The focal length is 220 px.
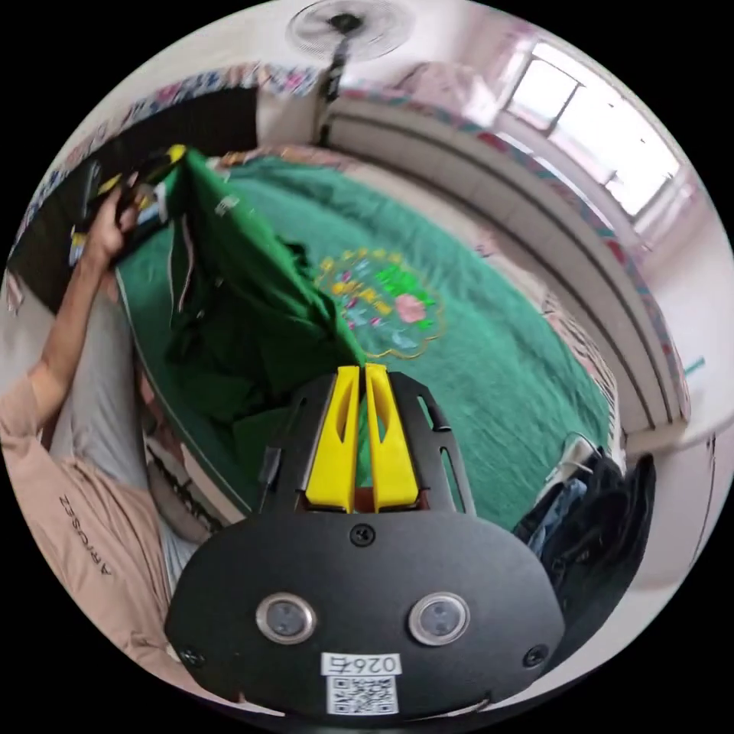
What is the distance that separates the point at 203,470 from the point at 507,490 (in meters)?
0.604

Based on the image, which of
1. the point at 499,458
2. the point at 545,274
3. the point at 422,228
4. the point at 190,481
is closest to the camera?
the point at 190,481

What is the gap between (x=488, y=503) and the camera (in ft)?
1.167

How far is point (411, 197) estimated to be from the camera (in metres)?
0.697

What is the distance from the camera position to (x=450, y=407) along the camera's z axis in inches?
15.79

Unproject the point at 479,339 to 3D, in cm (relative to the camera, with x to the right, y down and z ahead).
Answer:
(26.1, -7.3, 46.8)

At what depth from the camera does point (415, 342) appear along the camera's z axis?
0.436 m

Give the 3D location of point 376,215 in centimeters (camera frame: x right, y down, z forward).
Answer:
(2.1, -46.6, 55.0)

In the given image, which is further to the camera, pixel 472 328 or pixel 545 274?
pixel 545 274

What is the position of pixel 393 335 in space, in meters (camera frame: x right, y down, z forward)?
(0.048, -0.072, 0.433)

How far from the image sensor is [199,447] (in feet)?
0.934

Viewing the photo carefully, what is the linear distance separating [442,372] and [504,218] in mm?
1265

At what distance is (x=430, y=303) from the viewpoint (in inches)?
19.07

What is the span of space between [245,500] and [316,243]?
0.558 metres

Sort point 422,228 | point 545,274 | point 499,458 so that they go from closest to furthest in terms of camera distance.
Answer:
point 499,458, point 422,228, point 545,274

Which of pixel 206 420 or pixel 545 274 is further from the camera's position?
pixel 545 274

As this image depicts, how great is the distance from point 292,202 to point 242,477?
765 millimetres

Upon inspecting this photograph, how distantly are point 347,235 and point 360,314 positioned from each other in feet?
0.824

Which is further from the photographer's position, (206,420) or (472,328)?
(472,328)

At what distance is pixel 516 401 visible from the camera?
453mm

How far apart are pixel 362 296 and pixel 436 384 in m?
0.243

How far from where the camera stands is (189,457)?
0.937 feet

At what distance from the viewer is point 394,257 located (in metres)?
0.513
